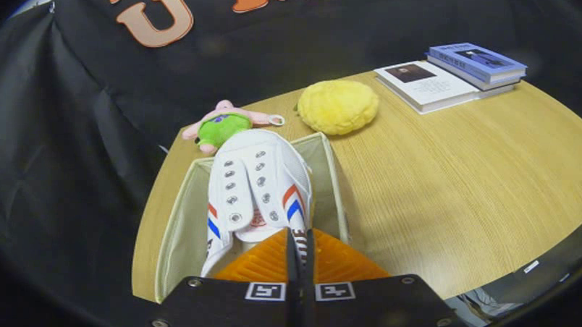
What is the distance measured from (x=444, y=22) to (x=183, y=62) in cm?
97.8

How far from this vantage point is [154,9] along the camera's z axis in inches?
20.78

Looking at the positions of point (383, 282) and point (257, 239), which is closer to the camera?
point (383, 282)

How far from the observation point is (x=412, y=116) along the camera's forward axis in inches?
17.82

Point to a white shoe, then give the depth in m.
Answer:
[255, 190], 0.156 m

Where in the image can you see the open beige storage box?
(331, 183)

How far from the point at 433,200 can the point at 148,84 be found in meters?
0.97

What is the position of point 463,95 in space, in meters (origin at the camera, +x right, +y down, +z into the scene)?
(0.391, -0.170, 0.413)

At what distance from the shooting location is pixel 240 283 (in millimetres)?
76

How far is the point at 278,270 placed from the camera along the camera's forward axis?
95 mm

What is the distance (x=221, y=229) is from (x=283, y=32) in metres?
0.73

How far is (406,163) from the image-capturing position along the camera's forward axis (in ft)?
1.22

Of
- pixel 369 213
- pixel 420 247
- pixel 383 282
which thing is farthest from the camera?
pixel 369 213

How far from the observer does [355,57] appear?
0.72 meters

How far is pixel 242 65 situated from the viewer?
2.413 feet

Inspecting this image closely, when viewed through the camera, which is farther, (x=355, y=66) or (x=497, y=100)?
(x=355, y=66)

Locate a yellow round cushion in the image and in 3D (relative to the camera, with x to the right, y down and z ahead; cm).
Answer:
(337, 106), at (8.4, -11.8, 41.3)

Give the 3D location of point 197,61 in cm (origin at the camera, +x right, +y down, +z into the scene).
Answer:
(-33.2, -39.9, 70.9)

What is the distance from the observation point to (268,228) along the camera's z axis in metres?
0.14

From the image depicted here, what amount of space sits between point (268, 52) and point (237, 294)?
2.607 feet

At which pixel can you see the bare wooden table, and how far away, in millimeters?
[469,183], 293 millimeters
